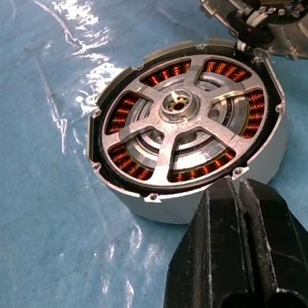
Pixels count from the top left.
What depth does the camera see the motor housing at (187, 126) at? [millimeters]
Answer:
152 mm
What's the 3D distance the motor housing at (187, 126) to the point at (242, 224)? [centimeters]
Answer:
8.4 cm
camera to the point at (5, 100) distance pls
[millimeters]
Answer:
262 mm
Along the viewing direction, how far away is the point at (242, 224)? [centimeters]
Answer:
7.3 cm
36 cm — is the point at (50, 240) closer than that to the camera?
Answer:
yes
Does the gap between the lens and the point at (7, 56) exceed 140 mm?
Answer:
yes
